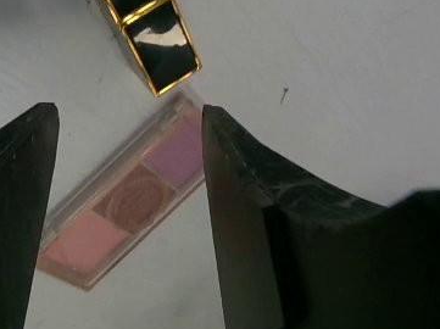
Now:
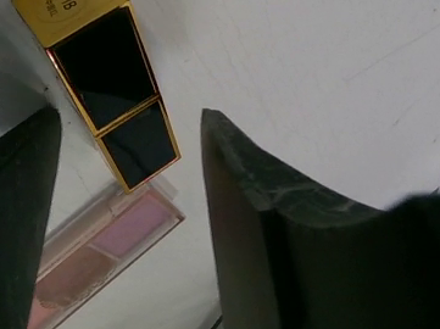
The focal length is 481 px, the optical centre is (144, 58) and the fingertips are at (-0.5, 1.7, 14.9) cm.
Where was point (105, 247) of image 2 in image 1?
[160, 172]
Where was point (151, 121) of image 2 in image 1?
[168, 20]
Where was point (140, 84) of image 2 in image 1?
out of view
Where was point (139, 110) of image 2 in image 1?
[155, 5]
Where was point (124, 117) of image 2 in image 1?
[144, 10]
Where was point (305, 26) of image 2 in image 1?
out of view
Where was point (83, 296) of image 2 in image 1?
[148, 224]
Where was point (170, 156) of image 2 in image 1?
[191, 64]
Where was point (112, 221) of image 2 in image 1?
[161, 137]
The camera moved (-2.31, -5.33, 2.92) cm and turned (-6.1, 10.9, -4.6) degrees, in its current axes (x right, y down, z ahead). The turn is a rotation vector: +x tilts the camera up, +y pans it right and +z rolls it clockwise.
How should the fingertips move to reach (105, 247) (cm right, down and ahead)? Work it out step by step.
In image 1: (160, 172)
Lens distortion: small
Corrected for the turn = (160, 172) rotated by (6.1, -10.9, 4.6) degrees = (61, 117)
Disparity in y = 117 - 247 = -130 px
Pixels from centre = 117 - 58 = 59 px
Depth = (focal length * move down - pixels from centre * move ahead) / disparity = (481 * (-5.33) - 59 * 2.92) / (-130) = (-2563.73 - 172.28) / (-130) = -2736.01 / (-130) = 21.0 cm
Right of the camera = (x - centre x) * depth / focal length = (105 - 144) * 21.0 / 481 = -1.7 cm
Down from the camera = (y - centre y) * depth / focal length = (247 - 58) * 21.0 / 481 = 8.3 cm
From the fingertips = (right, down, depth) - fingertips = (-1.7, 8.3, 21.0) - (-0.5, 1.7, 14.9) = (-1.2, 6.6, 6.1) cm
Is that point where the fingertips would close? no
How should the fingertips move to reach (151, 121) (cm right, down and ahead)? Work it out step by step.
In image 1: (168, 20)
Lens distortion: small
Corrected for the turn = (168, 20) rotated by (6.1, -10.9, 4.6) degrees = (81, -34)
Disparity in y = -34 - 121 = -155 px
Pixels from centre = -34 - 58 = -92 px
Depth = (focal length * move down - pixels from centre * move ahead) / disparity = (481 * (-5.33) - (-92) * 2.92) / (-155) = (-2563.73 - (-268.64)) / (-155) = -2295.09 / (-155) = 14.8 cm
Right of the camera = (x - centre x) * depth / focal length = (151 - 144) * 14.8 / 481 = 0.2 cm
Down from the camera = (y - centre y) * depth / focal length = (121 - 58) * 14.8 / 481 = 1.9 cm
From the fingertips = (right, down, depth) - fingertips = (0.2, 1.9, 14.8) - (-0.5, 1.7, 14.9) = (0.7, 0.2, -0.1) cm
Is that point where the fingertips would close? yes
